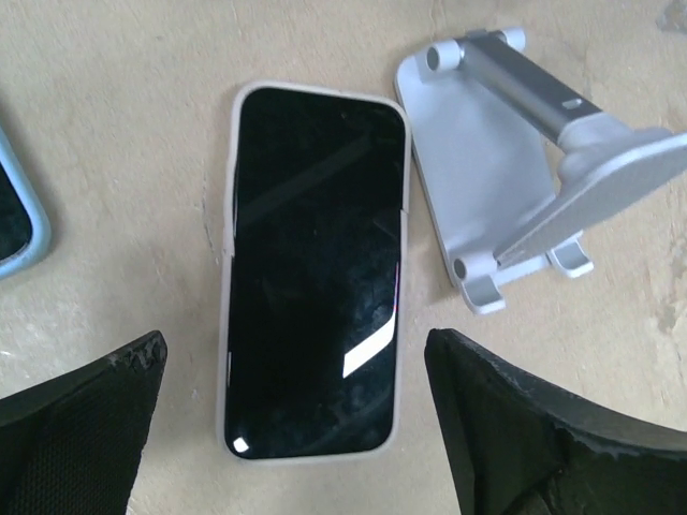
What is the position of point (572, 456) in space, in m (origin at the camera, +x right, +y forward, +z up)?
(0.036, 0.073, -0.032)

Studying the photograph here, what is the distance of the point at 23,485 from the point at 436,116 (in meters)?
0.20

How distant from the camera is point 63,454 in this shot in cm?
8.9

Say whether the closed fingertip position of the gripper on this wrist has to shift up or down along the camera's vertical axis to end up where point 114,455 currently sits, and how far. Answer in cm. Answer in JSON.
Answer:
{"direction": "down", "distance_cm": 2.2}

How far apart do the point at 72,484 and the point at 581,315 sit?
0.769 ft

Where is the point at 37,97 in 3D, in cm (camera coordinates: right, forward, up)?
(-11.2, 16.4, 5.9)

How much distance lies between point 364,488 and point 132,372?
0.422 feet

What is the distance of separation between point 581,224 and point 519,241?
31 mm

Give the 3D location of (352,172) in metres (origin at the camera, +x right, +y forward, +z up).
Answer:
(0.004, 0.192, 0.035)

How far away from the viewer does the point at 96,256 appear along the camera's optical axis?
170 millimetres

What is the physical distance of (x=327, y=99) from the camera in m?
0.19

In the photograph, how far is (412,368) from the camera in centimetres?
21.2

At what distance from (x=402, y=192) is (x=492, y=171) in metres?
0.05

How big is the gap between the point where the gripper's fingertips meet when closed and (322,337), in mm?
42

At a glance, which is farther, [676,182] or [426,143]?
[676,182]

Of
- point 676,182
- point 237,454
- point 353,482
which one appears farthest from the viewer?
point 676,182

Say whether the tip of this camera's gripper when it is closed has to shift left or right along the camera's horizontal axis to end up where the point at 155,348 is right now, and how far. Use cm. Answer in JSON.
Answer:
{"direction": "left", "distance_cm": 4.5}

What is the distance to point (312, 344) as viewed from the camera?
0.19m

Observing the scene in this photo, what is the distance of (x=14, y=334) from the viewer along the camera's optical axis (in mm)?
161

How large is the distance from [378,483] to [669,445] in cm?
16.7

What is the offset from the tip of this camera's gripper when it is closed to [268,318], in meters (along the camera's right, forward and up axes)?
(-0.017, 0.036, 0.002)

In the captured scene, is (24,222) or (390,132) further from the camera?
(390,132)

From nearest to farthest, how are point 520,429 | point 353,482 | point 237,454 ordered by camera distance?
point 520,429 → point 237,454 → point 353,482

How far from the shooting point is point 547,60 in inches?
9.27

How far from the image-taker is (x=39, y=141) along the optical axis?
0.16 m

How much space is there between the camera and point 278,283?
185 millimetres

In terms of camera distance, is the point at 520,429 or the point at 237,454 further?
the point at 237,454
